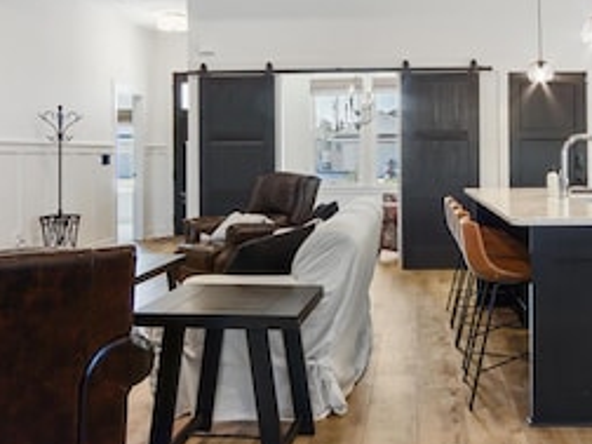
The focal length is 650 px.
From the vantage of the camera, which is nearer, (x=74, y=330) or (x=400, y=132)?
(x=74, y=330)

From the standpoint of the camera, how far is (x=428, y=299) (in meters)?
5.17

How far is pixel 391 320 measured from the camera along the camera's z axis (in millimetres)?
4570

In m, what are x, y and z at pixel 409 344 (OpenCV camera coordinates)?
(0.72, 0.74, 4.01)

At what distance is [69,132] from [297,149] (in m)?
2.53

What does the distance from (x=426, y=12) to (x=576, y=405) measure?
184 inches

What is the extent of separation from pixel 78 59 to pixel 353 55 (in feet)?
10.6

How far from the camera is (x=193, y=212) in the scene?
23.1ft

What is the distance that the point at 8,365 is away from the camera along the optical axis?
1787 mm

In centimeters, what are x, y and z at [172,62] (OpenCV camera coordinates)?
(-171, -231, 944)

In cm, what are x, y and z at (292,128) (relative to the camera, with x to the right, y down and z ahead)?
(-1, -118, 805)

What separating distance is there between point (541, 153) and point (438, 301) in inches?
86.6

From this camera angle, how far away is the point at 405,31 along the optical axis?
640 cm

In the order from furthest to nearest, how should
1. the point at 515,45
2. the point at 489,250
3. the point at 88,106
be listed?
the point at 88,106
the point at 515,45
the point at 489,250

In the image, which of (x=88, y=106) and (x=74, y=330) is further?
(x=88, y=106)

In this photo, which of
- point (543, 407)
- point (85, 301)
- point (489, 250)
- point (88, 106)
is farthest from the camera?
point (88, 106)

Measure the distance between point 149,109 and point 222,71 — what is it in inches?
113

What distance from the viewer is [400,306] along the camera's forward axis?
497 cm

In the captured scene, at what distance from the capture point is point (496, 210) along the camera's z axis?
3151mm

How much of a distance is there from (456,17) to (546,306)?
442 cm

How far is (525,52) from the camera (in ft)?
20.3

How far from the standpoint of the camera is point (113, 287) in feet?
6.12

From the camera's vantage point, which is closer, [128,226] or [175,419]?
[175,419]
